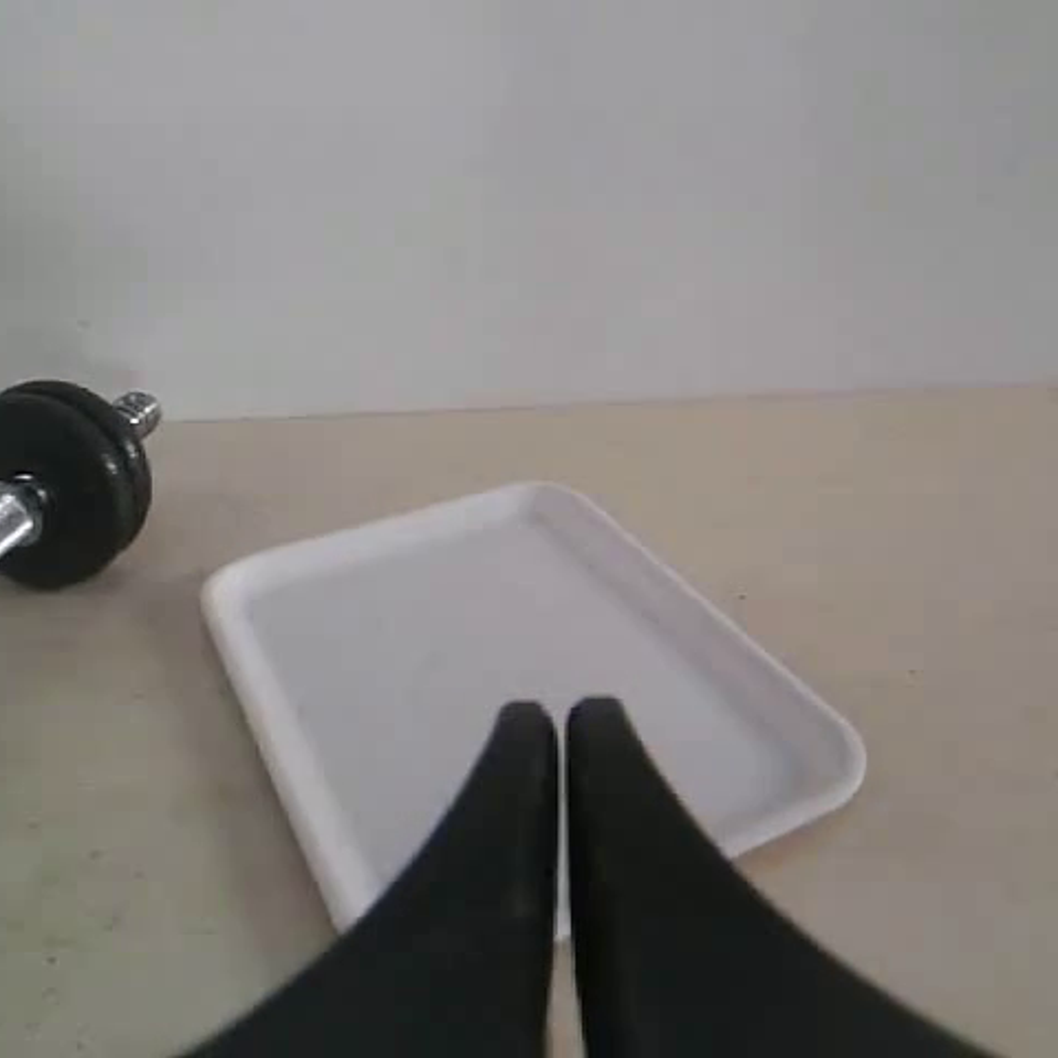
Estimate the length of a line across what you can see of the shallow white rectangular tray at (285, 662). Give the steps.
Actual size: about 20.9 cm
Opposite edges: (265, 766), (746, 637)
Apparent size = sqrt((746 - 265)^2 + (766 - 637)^2) = 498 px
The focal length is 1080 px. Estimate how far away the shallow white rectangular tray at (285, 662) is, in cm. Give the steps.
Depth = focal length * actual size / apparent size = 1080 * 20.9 / 498 = 45.3 cm
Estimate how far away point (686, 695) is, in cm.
44.9
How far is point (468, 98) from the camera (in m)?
0.600
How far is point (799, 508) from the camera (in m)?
0.590
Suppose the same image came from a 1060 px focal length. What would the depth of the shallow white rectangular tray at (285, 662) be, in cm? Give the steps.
Depth = focal length * actual size / apparent size = 1060 * 20.9 / 498 = 44.5 cm
